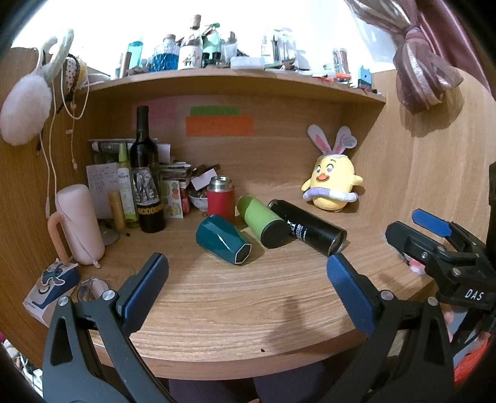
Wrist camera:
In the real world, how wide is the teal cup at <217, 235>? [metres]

That'd be about 0.062 m.

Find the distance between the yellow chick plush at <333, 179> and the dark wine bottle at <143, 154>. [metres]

Looks like 0.498 m.

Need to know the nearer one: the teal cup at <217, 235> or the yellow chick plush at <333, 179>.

That's the teal cup.

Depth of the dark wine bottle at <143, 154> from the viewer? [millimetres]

It's roughly 359 mm from the lens.

